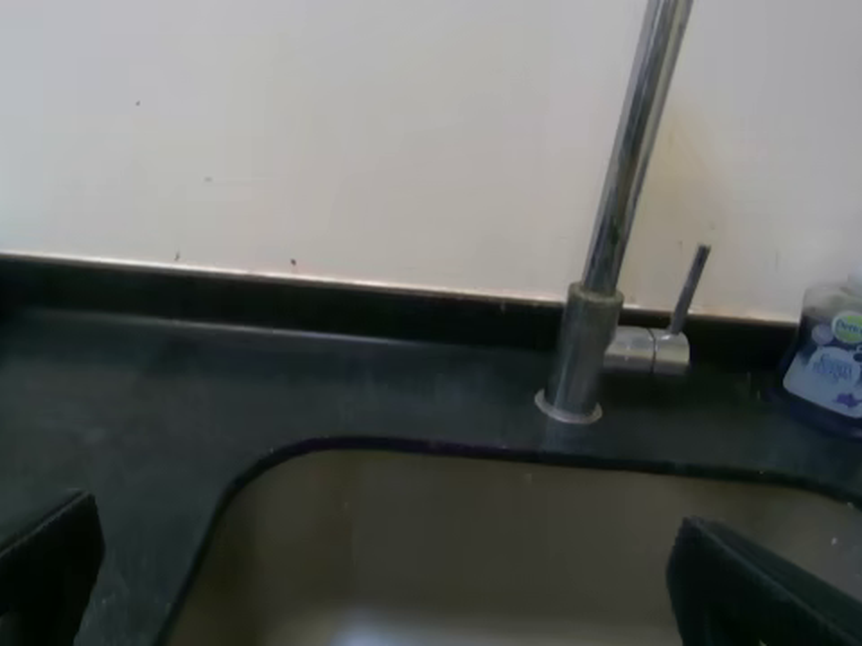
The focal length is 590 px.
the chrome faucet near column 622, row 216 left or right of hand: right
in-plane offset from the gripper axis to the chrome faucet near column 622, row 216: 14.4 centimeters to the right / 3.7 centimeters down
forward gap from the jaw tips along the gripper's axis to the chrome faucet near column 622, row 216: 29.3 centimeters
